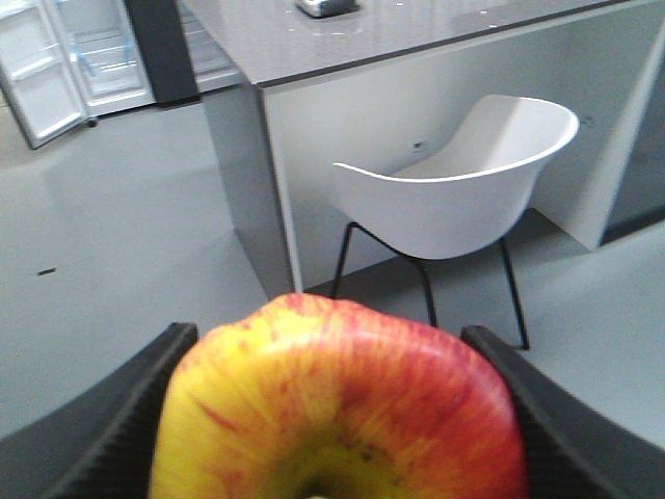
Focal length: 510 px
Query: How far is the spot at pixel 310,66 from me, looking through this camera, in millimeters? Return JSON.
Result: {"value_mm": 1034}
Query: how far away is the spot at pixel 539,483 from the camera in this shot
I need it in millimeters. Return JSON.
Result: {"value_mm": 84}
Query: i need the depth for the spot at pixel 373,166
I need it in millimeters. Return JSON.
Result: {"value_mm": 1552}
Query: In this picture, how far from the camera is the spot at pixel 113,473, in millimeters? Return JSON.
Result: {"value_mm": 76}
